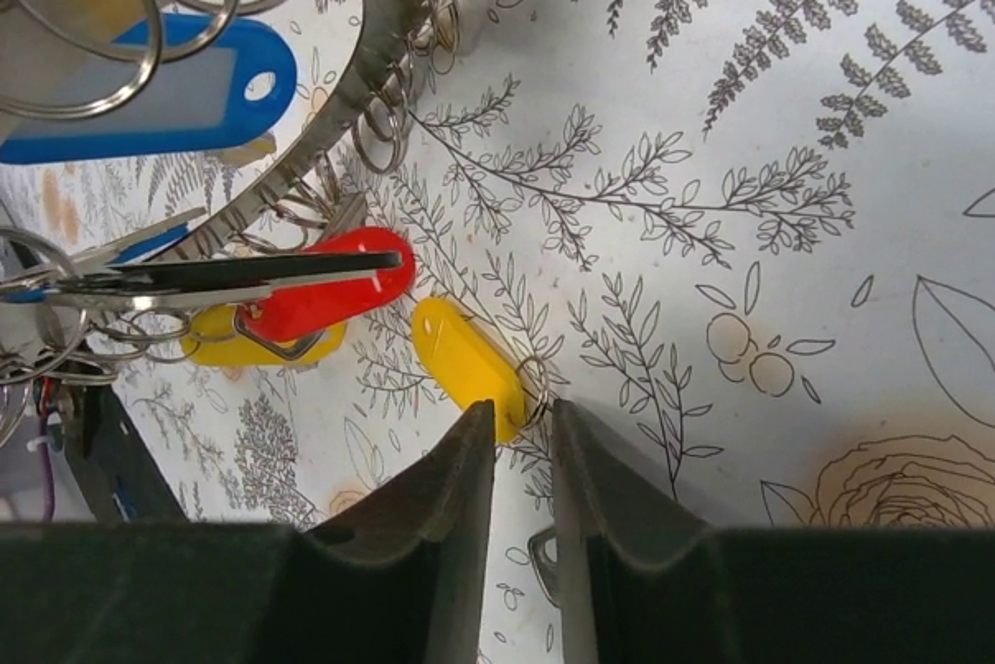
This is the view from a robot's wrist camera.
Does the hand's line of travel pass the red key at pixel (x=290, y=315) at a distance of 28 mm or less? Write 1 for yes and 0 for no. 0
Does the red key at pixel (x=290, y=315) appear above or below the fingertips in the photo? In the photo, the red key at pixel (x=290, y=315) is above the fingertips.
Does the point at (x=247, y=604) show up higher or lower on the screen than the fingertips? The point at (x=247, y=604) is lower in the picture.
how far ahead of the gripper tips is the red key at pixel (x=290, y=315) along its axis Close to 34 mm.
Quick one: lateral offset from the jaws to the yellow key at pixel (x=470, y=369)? For the yellow key at pixel (x=470, y=369): 13 mm left.
